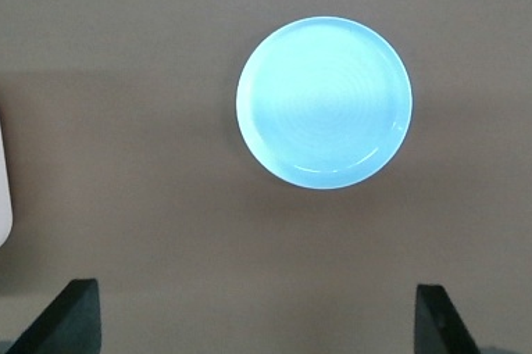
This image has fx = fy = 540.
Question: Before grasping the plate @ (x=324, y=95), what lateral and vertical alignment move is needed?
[A] 43 mm left, 17 mm up
[B] 43 mm right, 17 mm up
Answer: [B]

Question: How far away along the pointing direction is the plate from the gripper fingertips?
[A] 268 mm
[B] 421 mm
Answer: [B]

